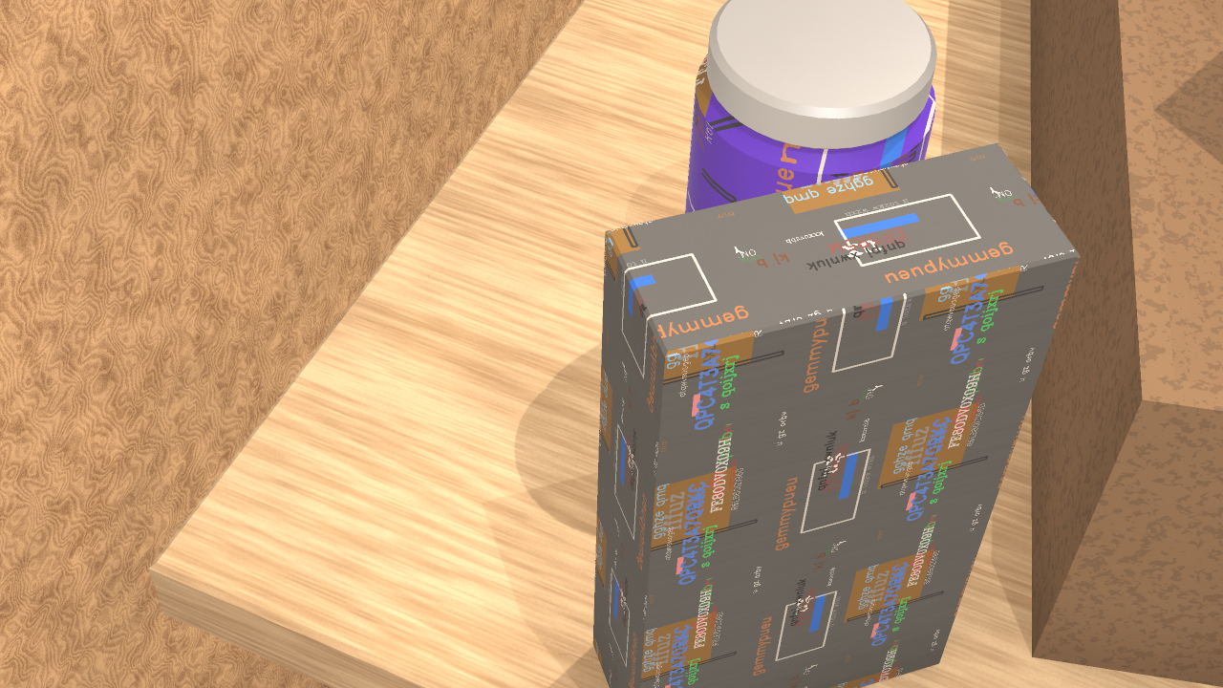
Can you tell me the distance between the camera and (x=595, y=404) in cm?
53.7

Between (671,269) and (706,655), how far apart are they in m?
0.128

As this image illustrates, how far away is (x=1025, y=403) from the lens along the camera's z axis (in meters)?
0.383

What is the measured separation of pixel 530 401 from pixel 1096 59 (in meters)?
0.211

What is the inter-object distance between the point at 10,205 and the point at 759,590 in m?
0.351

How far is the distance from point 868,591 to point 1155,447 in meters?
0.082

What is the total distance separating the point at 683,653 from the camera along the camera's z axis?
1.373 ft

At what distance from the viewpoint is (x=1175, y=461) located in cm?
40.2

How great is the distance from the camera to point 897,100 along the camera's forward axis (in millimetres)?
449

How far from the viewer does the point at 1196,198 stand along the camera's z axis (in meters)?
0.604

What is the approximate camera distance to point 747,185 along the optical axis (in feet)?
1.539

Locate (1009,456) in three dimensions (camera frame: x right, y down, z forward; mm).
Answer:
(98, 28, 399)

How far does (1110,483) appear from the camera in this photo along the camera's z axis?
1.354 feet

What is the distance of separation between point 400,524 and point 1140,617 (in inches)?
8.64

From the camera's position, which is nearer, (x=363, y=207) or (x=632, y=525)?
(x=632, y=525)

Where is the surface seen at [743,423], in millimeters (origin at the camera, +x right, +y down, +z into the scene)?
(29, 17, 351)

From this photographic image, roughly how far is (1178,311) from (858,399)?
25.3cm

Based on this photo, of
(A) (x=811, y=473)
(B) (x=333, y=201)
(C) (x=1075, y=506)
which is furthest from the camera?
(B) (x=333, y=201)

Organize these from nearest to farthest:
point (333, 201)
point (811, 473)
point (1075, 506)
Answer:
point (811, 473) < point (1075, 506) < point (333, 201)

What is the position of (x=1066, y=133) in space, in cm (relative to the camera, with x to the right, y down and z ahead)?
(15.3, -7.1, 54.8)

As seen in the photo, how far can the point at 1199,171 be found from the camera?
2.013 feet
